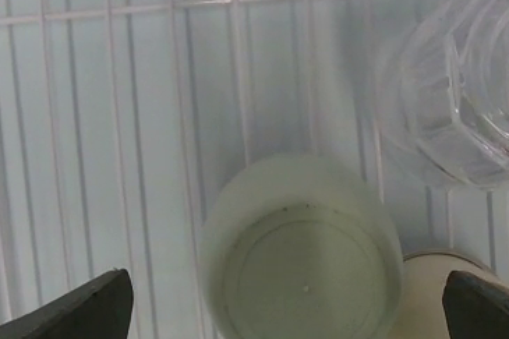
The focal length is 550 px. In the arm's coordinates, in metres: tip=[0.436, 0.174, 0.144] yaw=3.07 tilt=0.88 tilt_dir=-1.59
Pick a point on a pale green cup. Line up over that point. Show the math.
Pale green cup: at (301, 254)
Spot straight below the gripper: (286, 283)
Offset right in the picture ≈ 0.004 m
Offset up in the picture ≈ 0.008 m
Picture right, in the arm's axes = (cos(yaw), sin(yaw)) = (cos(3.07), sin(3.07)) = (-0.997, 0.072)
Picture up, in the arm's axes = (-sin(yaw), cos(yaw)) = (-0.072, -0.997)
Move = offset right × picture right + offset up × picture up = 0.004 × (-0.997, 0.072) + 0.008 × (-0.072, -0.997) = (-0.005, -0.008) m
New position = tip + move = (0.436, 0.174) + (-0.005, -0.008) = (0.431, 0.166) m
Distance to move = √((-0.005)² + (-0.008)²) = 0.009 m
Lined up before the move (within 0.02 m)? 0.009 < 0.02, so yes
